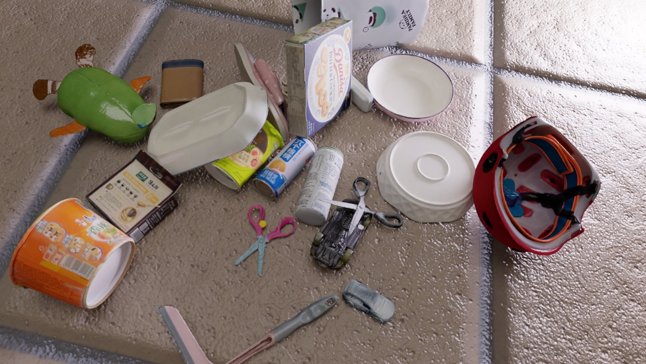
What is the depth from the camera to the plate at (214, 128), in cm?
83.9
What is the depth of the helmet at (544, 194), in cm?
83.0
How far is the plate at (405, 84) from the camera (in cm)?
101.6
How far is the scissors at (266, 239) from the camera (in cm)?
81.4
